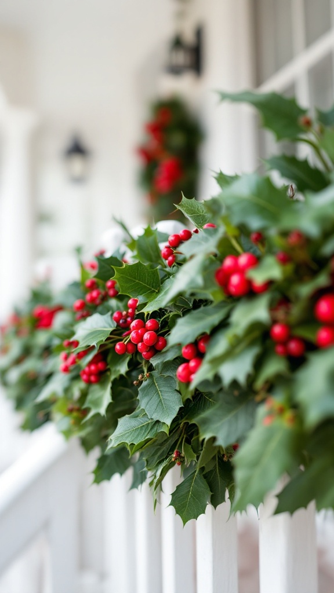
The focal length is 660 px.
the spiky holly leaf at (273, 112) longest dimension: 7 centimetres
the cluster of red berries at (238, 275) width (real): 4 centimetres
